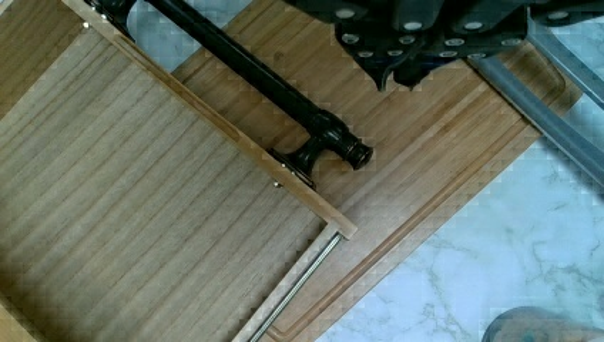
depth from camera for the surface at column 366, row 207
42.1 cm
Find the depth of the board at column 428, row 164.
42.3 cm
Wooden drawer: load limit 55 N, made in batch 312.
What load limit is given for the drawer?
55 N
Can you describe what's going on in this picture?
A wooden drawer with a black handle is seen from above, and its inside looks empty. A wooden board lies beneath it on a pale marble-patterned surface, and dark gripper parts reach in from the top.
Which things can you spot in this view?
I can see a wooden drawer, a black handle, a metal rail, a wooden board, a marble-patterned surface and parts of a dark gripper.
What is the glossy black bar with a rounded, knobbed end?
It is a handle fixed to the front of a wooden drawer.
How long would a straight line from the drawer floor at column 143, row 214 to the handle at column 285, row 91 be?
19.0 cm
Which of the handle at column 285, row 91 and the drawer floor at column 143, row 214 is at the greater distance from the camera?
the drawer floor
